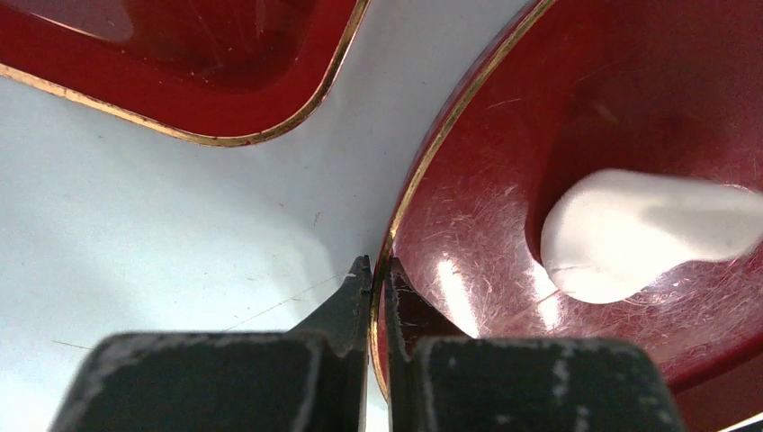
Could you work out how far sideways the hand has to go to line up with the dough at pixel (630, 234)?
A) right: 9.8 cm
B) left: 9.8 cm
A
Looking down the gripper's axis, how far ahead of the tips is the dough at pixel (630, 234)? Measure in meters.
0.010 m
